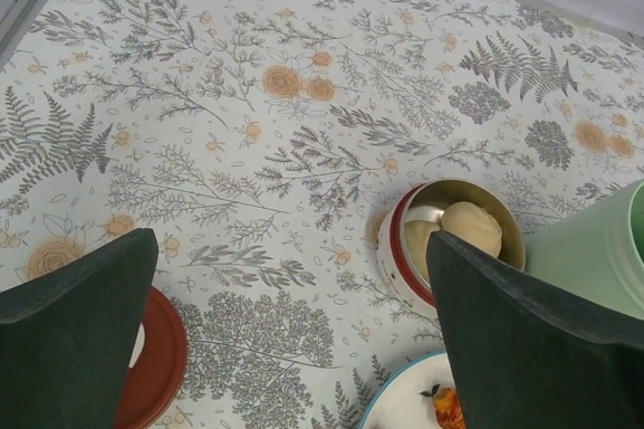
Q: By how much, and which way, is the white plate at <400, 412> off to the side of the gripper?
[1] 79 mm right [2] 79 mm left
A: [1]
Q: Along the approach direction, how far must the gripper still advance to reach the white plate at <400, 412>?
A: 15 mm
